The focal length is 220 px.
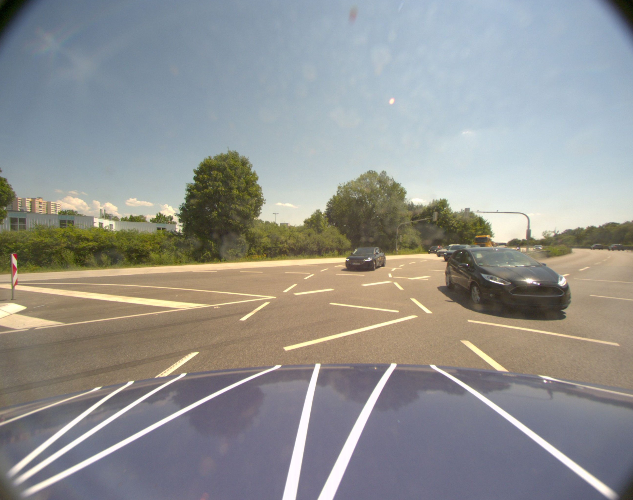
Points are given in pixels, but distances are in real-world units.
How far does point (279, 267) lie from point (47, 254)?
67.3 feet

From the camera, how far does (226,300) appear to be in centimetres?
745

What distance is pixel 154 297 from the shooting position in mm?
7824

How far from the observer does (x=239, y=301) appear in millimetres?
7126

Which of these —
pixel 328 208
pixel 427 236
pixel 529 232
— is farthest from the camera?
pixel 328 208

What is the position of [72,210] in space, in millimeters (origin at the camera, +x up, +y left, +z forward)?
(12075, 74497, 69144)

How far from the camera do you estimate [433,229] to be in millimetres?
51979

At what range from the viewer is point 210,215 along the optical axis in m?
24.9

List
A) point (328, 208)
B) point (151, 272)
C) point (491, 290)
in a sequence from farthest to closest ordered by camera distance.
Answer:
point (328, 208)
point (151, 272)
point (491, 290)

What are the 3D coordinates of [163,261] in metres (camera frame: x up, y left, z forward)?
(-1.11, 14.74, 21.70)

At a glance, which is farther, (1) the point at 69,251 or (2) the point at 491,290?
(1) the point at 69,251

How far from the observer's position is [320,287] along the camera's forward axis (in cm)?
920

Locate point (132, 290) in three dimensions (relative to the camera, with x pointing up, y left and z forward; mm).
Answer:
(-1624, 7391, 9065)

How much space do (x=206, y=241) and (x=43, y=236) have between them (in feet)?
42.0

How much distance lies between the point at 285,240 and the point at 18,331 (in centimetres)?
2611

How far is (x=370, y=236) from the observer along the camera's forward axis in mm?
43209

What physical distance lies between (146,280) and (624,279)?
22.4 m

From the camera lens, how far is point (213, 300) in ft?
24.1

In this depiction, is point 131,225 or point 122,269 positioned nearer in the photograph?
point 122,269

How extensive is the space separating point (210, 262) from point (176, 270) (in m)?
8.46

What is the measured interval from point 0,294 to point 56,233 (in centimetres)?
1643

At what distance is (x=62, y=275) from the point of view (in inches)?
589

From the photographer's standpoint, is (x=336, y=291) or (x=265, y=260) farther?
(x=265, y=260)
